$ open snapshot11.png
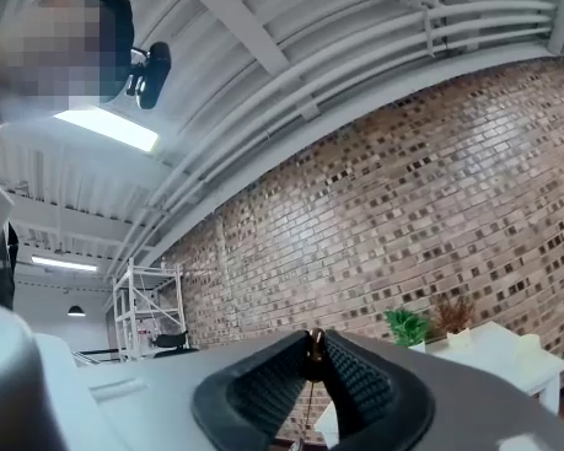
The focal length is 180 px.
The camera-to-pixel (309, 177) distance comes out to 1.40 meters.
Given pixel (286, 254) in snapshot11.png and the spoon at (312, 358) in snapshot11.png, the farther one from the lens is pixel (286, 254) in snapshot11.png.
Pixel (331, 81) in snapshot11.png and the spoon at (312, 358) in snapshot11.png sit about 1.53 meters from each other.
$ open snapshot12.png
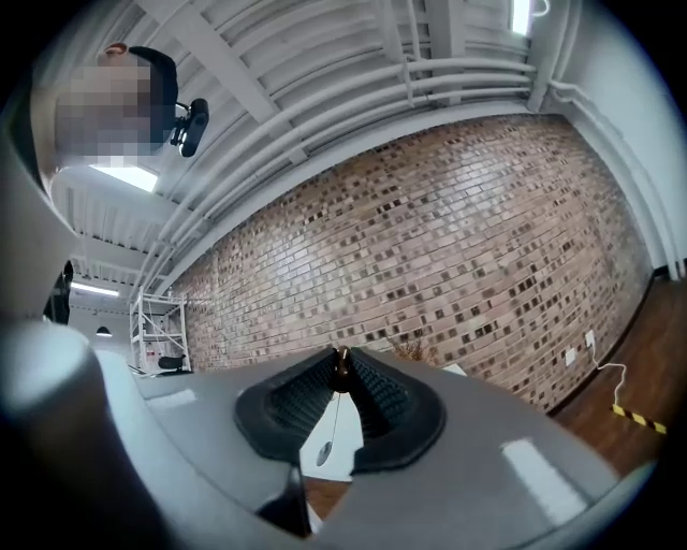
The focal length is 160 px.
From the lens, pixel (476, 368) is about 0.65 meters away.
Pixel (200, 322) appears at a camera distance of 1.43 meters.
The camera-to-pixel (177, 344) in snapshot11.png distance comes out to 1.42 meters.
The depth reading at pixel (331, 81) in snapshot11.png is 1.12 meters.
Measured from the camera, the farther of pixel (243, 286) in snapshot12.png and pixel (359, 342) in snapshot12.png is pixel (243, 286) in snapshot12.png.
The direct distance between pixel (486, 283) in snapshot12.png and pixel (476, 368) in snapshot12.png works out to 0.47 meters.
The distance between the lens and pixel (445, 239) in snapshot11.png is 0.76 meters.
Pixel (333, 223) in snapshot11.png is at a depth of 1.18 meters.
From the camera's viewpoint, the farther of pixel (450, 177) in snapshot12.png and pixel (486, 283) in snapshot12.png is pixel (450, 177) in snapshot12.png.
